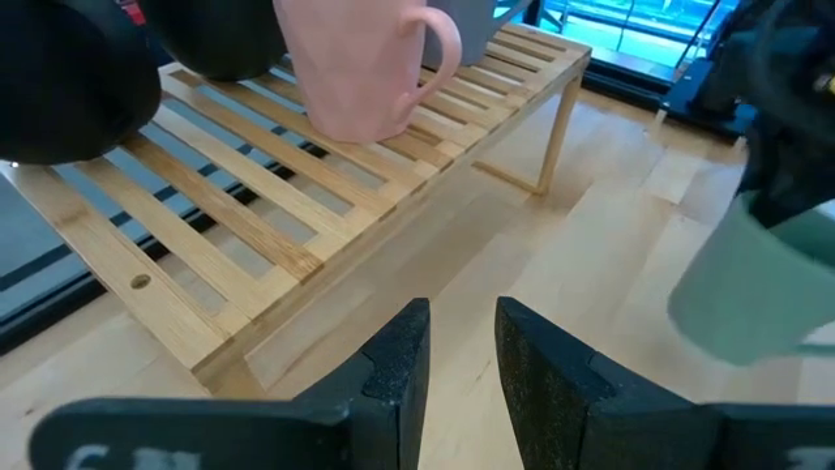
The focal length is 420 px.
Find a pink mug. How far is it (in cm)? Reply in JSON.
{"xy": [355, 38], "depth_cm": 22.0}
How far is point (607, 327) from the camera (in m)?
0.37
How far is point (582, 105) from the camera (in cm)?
63.7
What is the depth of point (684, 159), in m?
0.55
